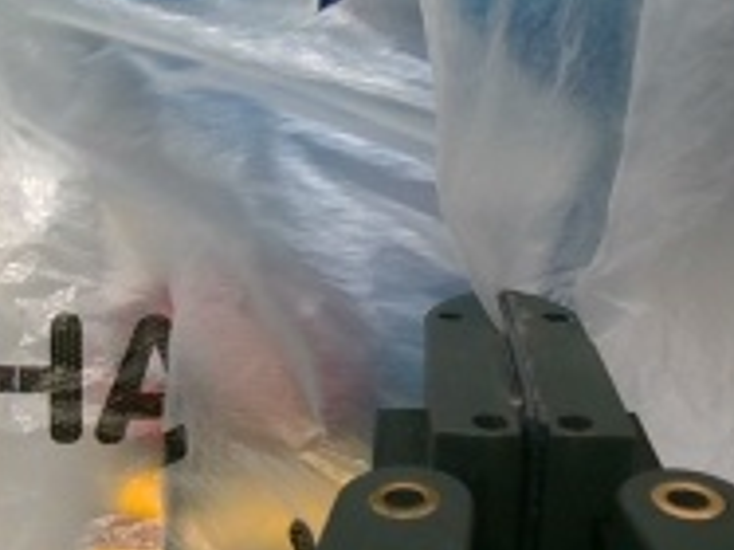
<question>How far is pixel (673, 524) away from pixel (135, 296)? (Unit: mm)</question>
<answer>105 millimetres</answer>
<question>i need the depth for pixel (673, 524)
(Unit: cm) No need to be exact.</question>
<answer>7 centimetres</answer>
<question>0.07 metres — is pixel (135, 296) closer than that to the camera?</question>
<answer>no</answer>
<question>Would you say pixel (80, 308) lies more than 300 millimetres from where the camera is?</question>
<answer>no</answer>
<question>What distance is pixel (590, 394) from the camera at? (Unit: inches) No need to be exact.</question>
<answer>3 inches</answer>
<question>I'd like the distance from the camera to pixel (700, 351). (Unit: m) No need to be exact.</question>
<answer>0.13 metres</answer>
